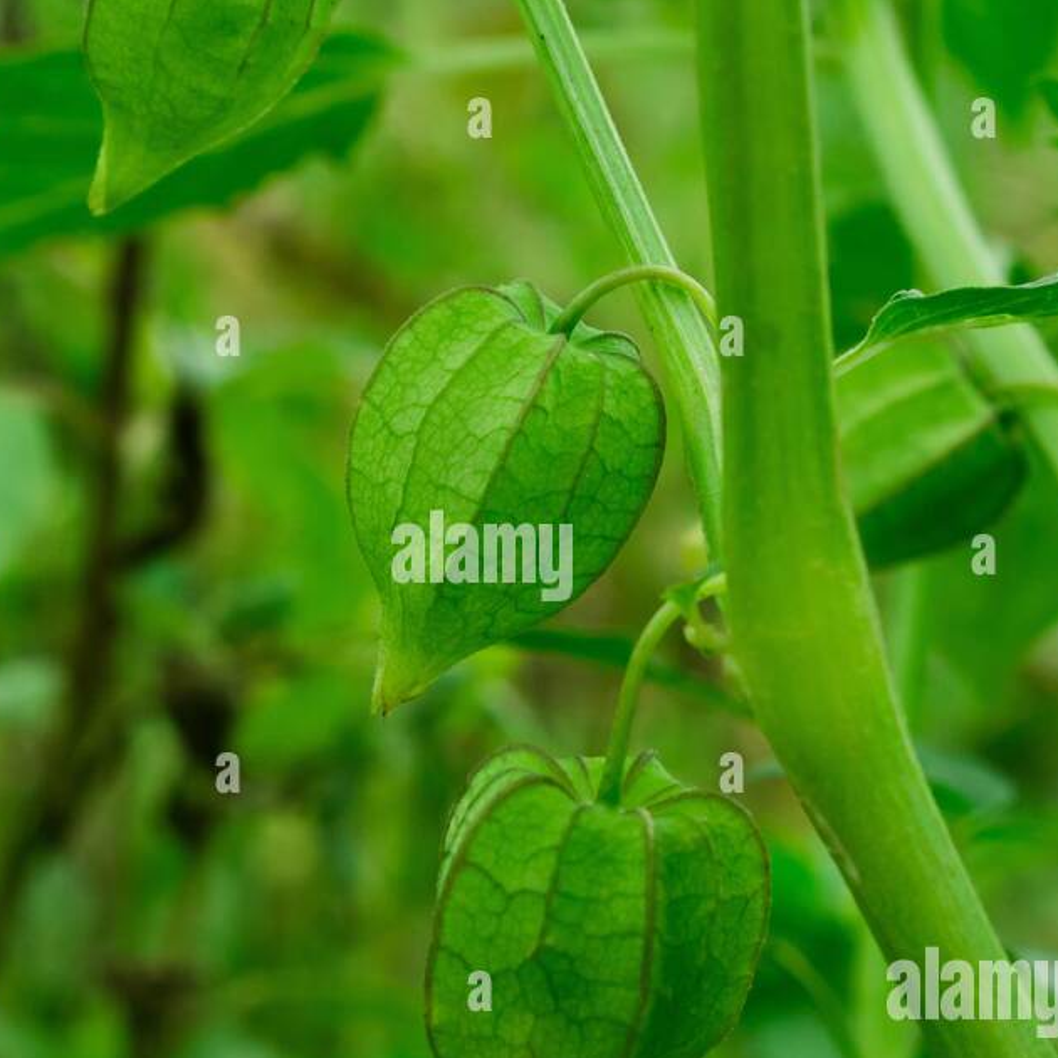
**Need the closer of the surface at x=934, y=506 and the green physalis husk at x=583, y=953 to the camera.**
Closer: the green physalis husk at x=583, y=953

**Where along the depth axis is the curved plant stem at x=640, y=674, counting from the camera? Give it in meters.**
It's 0.201 meters away.

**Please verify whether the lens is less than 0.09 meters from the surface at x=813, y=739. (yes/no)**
no

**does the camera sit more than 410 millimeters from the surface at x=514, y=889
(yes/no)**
no

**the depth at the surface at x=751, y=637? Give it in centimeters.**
About 19.9 centimeters from the camera.

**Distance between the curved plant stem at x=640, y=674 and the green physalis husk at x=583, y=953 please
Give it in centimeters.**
Straight line: 1.8 centimeters.

